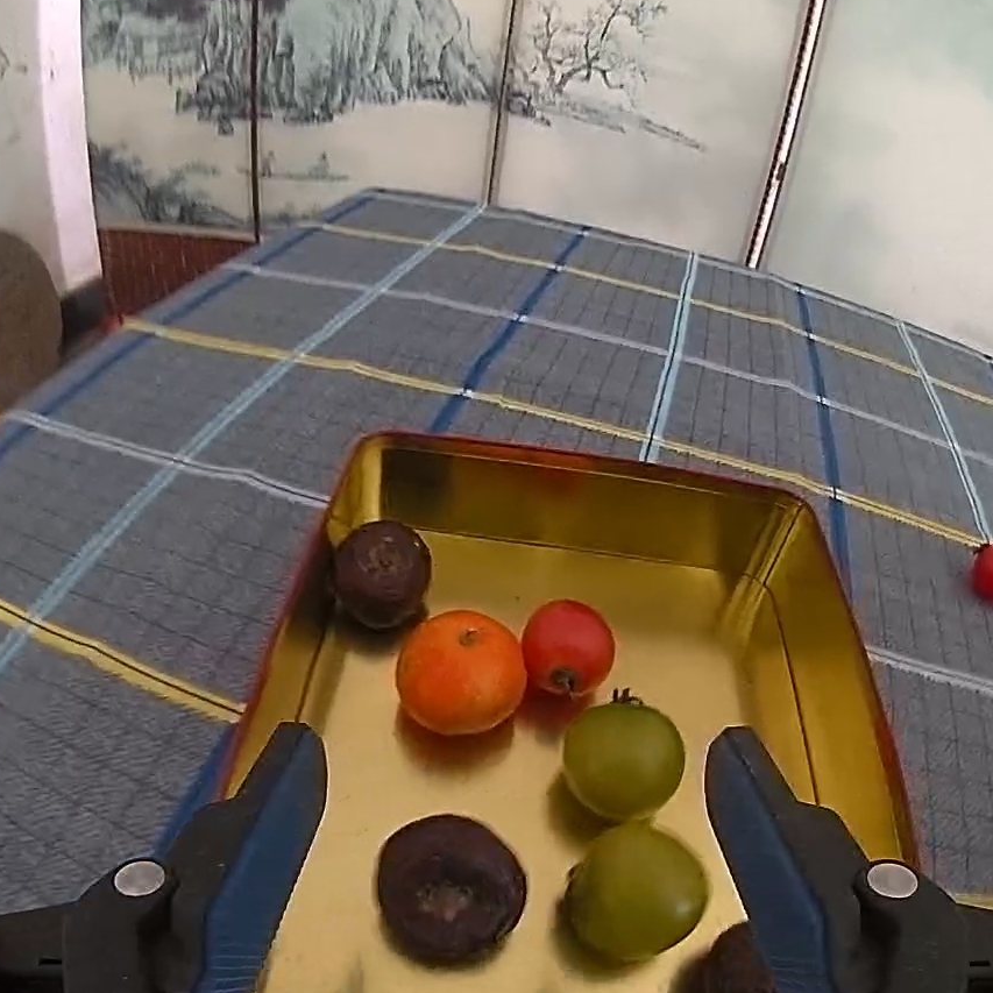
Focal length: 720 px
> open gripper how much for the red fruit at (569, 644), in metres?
0.030 m
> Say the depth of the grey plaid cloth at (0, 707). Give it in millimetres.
205 mm
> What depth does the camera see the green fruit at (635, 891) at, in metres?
0.163 m
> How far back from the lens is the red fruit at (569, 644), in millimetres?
229 mm
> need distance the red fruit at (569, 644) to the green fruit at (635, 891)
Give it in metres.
0.087 m
